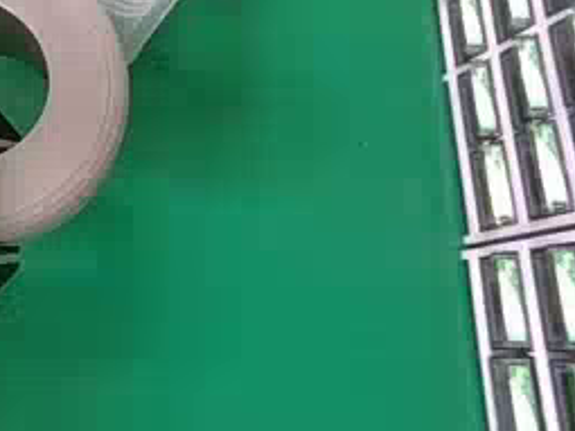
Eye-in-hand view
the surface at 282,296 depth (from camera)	32.3 cm.
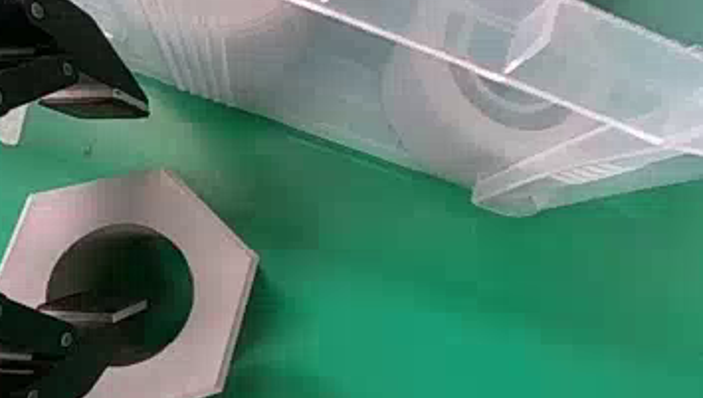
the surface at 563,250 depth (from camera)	24.4 cm.
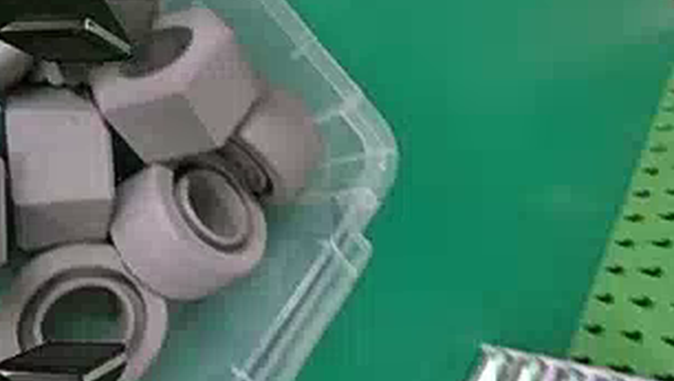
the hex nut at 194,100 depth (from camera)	26.4 cm.
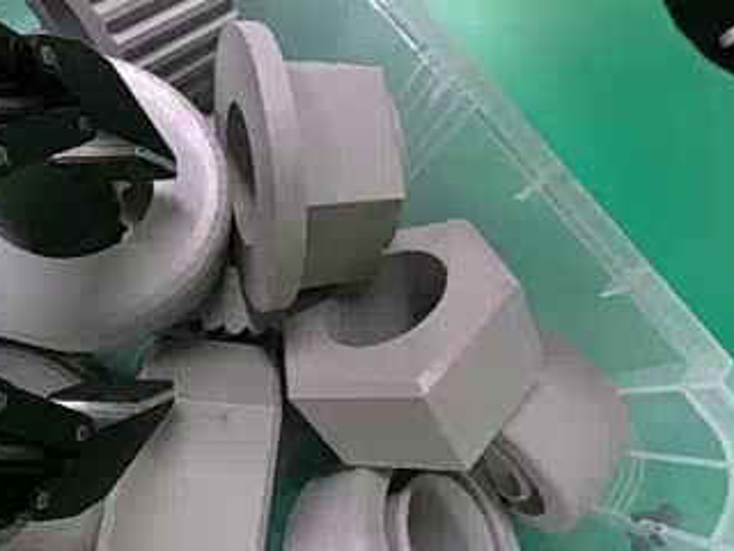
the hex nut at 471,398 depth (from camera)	15.6 cm.
